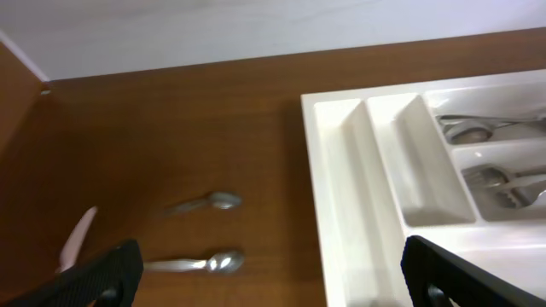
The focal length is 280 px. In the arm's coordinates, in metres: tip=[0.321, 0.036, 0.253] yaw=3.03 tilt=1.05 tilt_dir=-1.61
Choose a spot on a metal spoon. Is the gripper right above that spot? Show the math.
Metal spoon: at (224, 200)
Going straight down, the gripper lands: below the image
Gap right in the image ≈ -0.098 m
Gap up in the image ≈ 0.137 m
Image right, in the arm's axes = (cos(yaw), sin(yaw)) = (cos(3.03), sin(3.03)) = (-0.994, 0.111)
Image up, in the arm's axes = (-sin(yaw), cos(yaw)) = (-0.111, -0.994)
Move = gap right * image right + gap up * image up = -0.098 * (-0.994, 0.111) + 0.137 * (-0.111, -0.994) = (0.082, -0.147) m
Target = tip + move = (0.321, 0.036) + (0.082, -0.147) = (0.403, -0.111) m
Length of the move = sqrt(0.082^2 + (-0.147)^2) = 0.168 m
Lined up (within 0.02 m)? 0.168 >= 0.02, so no
